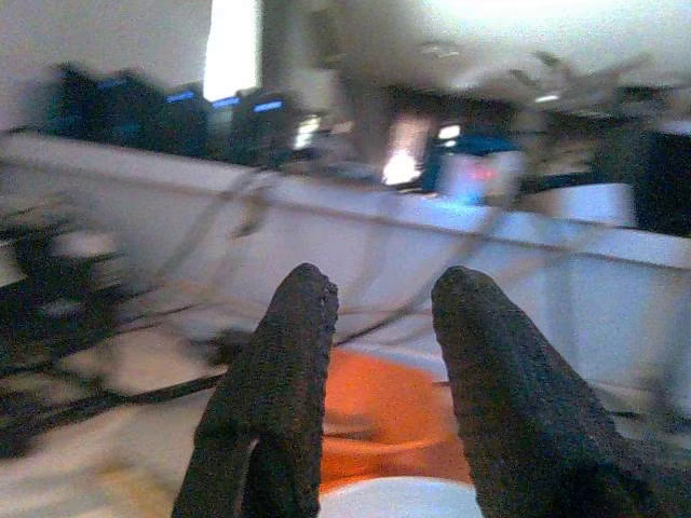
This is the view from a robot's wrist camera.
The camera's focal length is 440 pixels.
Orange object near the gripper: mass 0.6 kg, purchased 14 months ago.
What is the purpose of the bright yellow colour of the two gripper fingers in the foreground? The two gripper fingers are not bright yellow; they are black.
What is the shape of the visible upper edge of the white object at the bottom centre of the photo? Curved, like an arc
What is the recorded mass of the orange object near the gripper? The recorded mass of the orange object is 0.6 kg.
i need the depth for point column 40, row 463 Around 31.2 cm.
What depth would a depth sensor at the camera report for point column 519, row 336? Around 7.1 cm.
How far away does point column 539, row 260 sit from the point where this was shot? Around 51.2 cm.
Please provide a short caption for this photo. Gripper view of a cluttered, motion-blurred workspace
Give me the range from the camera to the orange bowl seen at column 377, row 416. Around 39.9 cm.
